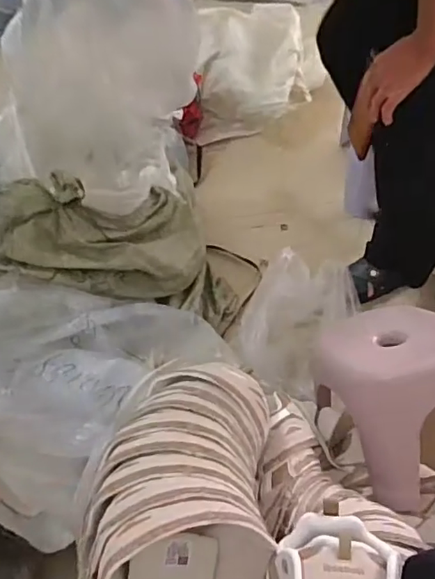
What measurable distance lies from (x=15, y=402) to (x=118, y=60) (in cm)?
59.8

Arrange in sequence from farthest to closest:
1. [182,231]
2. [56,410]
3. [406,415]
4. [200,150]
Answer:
1. [200,150]
2. [182,231]
3. [56,410]
4. [406,415]

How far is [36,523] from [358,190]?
0.99 meters

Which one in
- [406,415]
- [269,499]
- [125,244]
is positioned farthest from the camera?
[125,244]

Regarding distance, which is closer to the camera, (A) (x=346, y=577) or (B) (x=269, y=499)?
(A) (x=346, y=577)

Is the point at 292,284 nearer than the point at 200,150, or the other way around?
the point at 292,284

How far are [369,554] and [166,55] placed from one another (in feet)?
3.03

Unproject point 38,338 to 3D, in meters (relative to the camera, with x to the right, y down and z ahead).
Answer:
(-0.309, 0.093, 0.963)

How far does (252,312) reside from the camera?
1.02 m

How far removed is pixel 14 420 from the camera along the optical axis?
851 mm

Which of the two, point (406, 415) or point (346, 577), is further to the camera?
point (406, 415)

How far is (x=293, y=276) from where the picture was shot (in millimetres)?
1096

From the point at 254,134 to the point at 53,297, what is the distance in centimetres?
88.7

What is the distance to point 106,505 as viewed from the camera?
491 millimetres

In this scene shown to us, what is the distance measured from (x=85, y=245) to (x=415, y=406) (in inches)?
23.22

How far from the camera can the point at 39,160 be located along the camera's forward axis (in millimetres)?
951

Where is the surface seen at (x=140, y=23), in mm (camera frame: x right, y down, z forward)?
(-119, -427, 970)

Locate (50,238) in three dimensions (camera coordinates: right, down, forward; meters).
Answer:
(-0.275, -0.077, 0.947)

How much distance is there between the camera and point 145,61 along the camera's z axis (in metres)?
1.03

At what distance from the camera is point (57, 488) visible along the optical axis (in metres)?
0.84

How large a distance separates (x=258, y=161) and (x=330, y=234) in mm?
378

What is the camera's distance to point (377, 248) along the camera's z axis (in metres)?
1.09

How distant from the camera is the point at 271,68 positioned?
1609 mm
